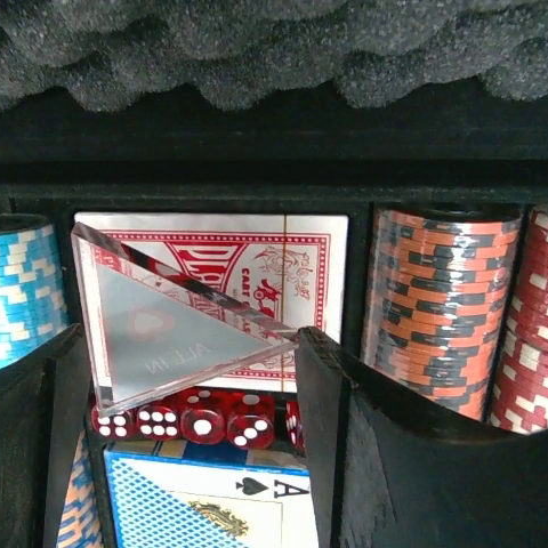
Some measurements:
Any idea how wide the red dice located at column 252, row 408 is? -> 17 mm
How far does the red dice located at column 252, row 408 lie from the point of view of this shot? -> 183 mm
